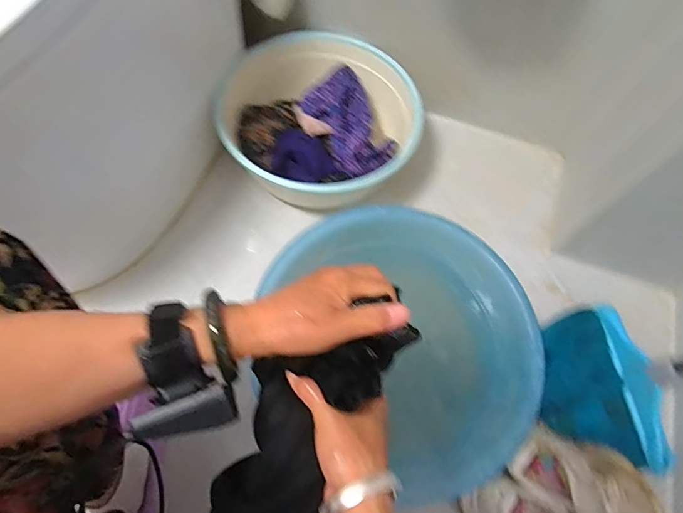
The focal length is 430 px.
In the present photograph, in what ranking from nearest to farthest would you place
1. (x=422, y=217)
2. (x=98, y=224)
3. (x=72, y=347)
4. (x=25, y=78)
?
1. (x=72, y=347)
2. (x=25, y=78)
3. (x=422, y=217)
4. (x=98, y=224)

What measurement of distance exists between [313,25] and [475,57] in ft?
1.031

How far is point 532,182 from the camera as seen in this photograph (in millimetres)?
897

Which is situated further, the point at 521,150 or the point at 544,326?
the point at 521,150

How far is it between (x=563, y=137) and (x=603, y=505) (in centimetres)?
67.2

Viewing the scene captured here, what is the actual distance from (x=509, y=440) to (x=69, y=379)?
1.668 ft

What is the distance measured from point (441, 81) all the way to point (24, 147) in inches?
28.56

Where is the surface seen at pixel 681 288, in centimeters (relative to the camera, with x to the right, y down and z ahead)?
(62.2, 5.9, 78.4)

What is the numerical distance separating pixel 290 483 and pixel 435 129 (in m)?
0.762

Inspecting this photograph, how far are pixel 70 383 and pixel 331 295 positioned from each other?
17.8 centimetres

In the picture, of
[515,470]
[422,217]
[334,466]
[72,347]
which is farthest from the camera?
[422,217]

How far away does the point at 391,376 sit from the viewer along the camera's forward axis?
721 mm

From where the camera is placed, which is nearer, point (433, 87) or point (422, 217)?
point (422, 217)

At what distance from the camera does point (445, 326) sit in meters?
0.712

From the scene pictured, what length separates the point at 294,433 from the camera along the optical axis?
33.0cm

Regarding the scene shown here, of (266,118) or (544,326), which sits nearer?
(544,326)

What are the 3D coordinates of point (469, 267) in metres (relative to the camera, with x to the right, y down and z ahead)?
(0.207, 0.018, 0.693)

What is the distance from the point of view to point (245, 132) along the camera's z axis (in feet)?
2.663

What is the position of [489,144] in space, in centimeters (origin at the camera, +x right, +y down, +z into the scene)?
(31.7, -24.0, 92.1)

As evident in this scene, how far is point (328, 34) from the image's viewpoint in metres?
0.809

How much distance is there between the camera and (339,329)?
0.320 metres

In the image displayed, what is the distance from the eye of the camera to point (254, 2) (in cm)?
75.8

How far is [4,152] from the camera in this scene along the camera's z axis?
0.549 meters
